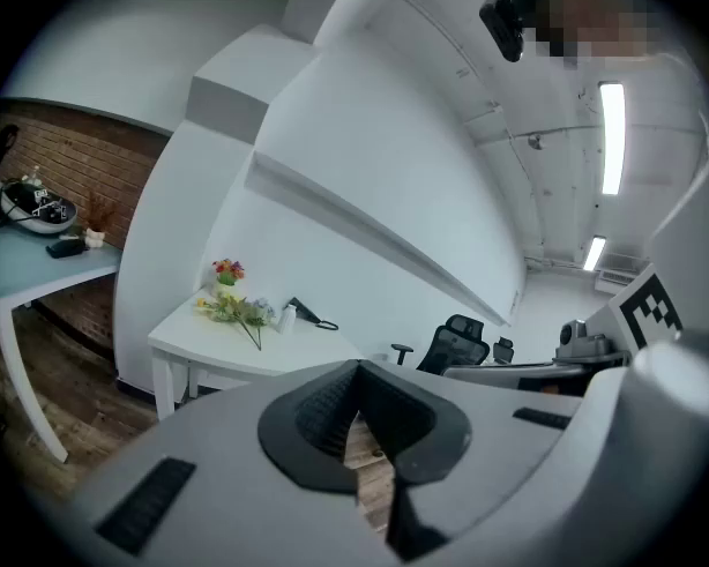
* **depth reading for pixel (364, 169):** 93 centimeters
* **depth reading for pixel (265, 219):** 87 centimeters
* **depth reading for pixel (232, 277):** 74 centimeters
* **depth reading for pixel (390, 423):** 7 centimeters
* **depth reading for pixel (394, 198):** 106 centimeters
